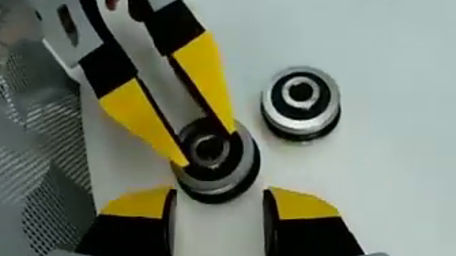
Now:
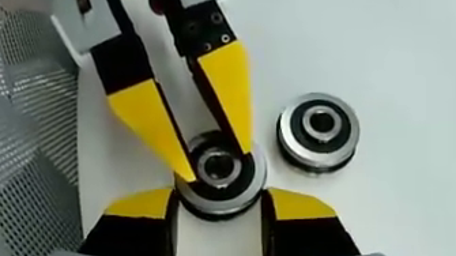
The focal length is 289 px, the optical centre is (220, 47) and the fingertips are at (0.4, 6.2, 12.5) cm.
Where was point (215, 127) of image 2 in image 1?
[201, 114]
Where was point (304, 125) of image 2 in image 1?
[284, 98]
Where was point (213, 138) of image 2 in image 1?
[201, 124]
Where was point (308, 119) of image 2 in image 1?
[287, 91]
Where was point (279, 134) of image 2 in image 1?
[263, 109]
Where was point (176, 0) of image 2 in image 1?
[147, 6]
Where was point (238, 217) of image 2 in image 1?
[234, 198]
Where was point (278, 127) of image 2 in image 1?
[261, 103]
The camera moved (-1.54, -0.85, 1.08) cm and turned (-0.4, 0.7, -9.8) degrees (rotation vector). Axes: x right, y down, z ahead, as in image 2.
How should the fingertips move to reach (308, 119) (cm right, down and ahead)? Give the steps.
Match in image 1: (287, 91)
Lens distortion: too large to triangulate
Depth by eye ≈ 13.4 cm
Right of the camera ≈ 4.3 cm
Down from the camera ≈ 3.5 cm
From the fingertips = (right, down, depth) - fingertips = (4.3, 3.5, 13.4) - (0.4, 6.2, 12.5) = (3.9, -2.7, 0.9) cm
Between the fingers? no
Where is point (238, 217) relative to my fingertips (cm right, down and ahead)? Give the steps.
Match in image 1: (234, 198)
Lens distortion: too large to triangulate
Depth by eye ≈ 11.8 cm
Right of the camera ≈ 0.8 cm
Down from the camera ≈ 7.9 cm
From the fingertips = (right, down, depth) - fingertips = (0.8, 7.9, 11.8) - (0.4, 6.2, 12.5) = (0.4, 1.7, -0.7) cm
Between the fingers? maybe
